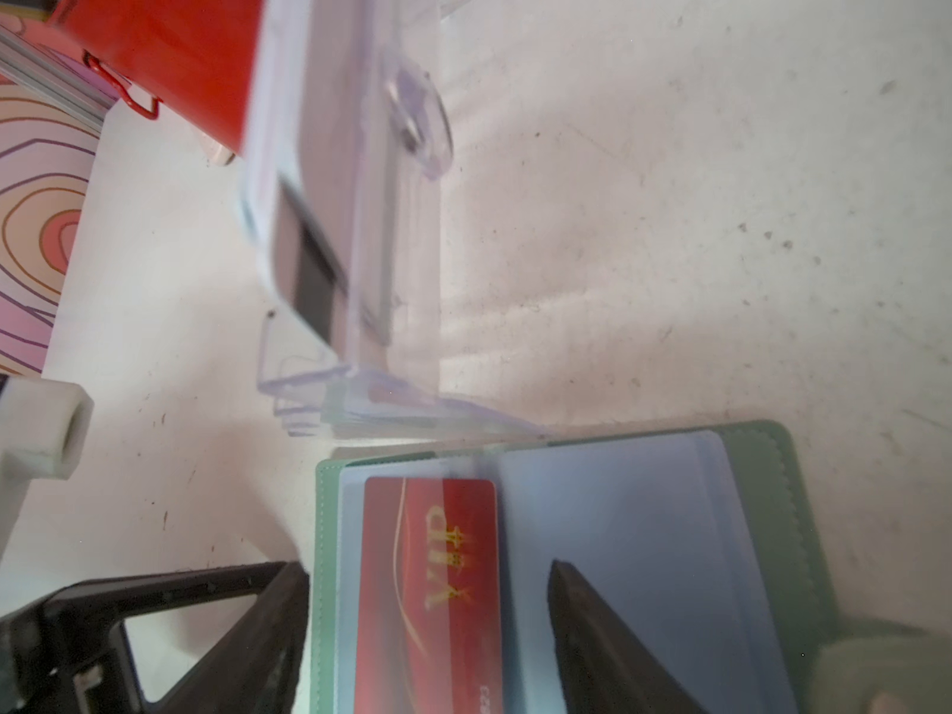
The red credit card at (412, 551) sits 0.04 m from the gripper's fingertips.
